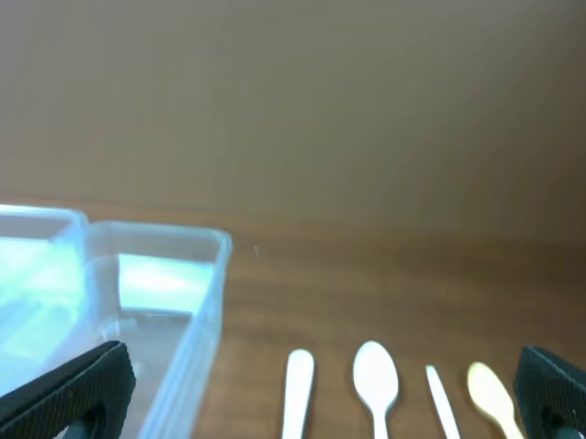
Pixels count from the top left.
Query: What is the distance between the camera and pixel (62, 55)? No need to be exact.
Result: ~55 cm.
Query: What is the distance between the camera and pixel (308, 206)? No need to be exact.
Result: ~62 cm.
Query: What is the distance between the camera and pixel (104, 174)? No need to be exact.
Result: ~63 cm.
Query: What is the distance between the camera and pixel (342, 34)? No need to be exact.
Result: ~51 cm.
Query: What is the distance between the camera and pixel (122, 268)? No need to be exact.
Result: ~38 cm.
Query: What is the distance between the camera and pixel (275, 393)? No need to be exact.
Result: ~32 cm.
